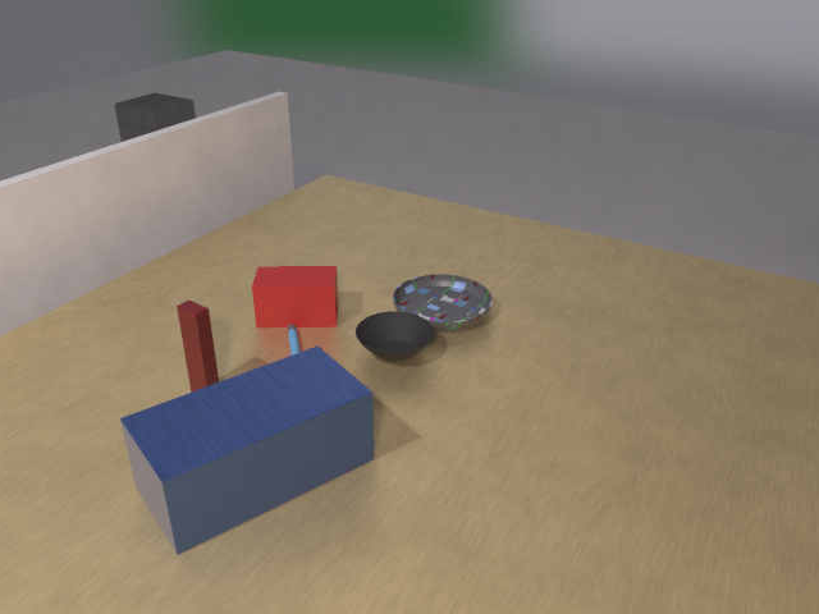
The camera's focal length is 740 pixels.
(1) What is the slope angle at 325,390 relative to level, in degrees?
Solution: 0°
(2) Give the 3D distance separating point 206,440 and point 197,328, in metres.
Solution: 0.16 m
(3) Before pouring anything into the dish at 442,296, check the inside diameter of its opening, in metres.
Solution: 0.12 m
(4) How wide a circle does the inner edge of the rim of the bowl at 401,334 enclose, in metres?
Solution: 0.09 m
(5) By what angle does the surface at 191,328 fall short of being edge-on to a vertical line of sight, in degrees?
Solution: 1°
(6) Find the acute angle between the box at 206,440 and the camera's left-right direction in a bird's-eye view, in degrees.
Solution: 37°
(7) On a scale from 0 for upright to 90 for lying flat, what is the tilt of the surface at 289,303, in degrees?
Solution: 0°
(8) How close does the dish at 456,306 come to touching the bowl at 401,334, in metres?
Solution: 0.01 m
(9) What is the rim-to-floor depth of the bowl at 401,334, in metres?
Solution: 0.03 m
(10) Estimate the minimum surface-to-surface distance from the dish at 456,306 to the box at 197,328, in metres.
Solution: 0.24 m
